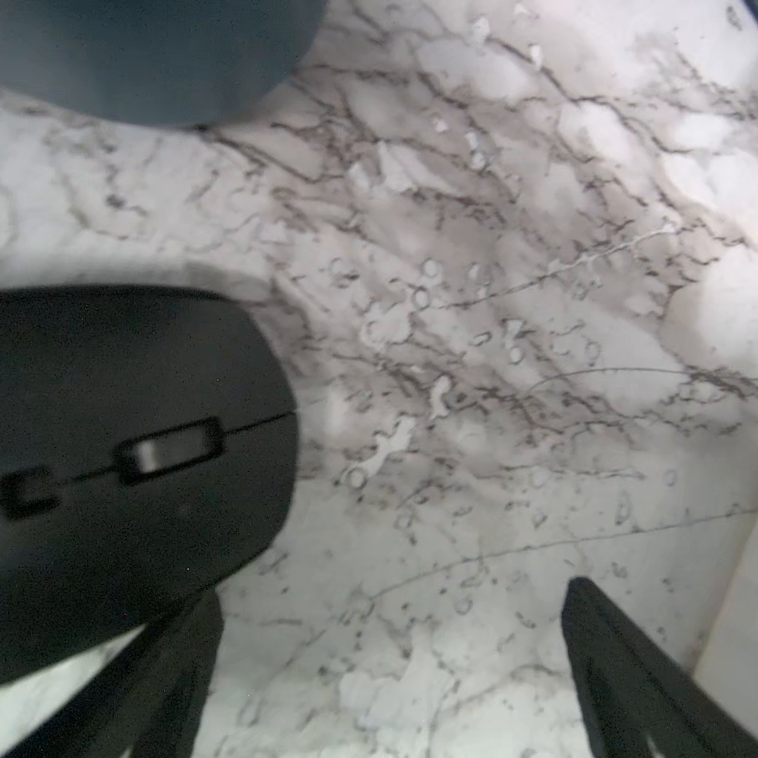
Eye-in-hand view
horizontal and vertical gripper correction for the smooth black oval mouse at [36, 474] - 5.9 centimetres to the left and 4.3 centimetres up
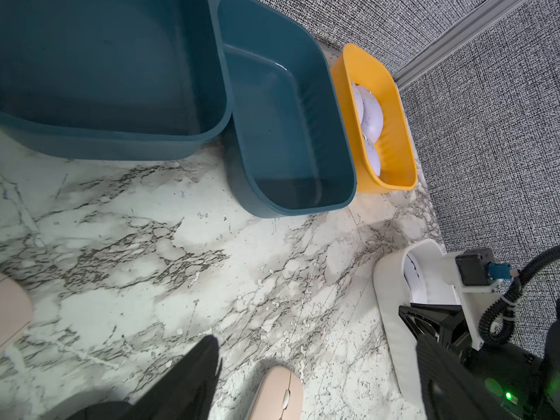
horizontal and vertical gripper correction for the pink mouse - 3.4 centimetres to the left and 16.8 centimetres down
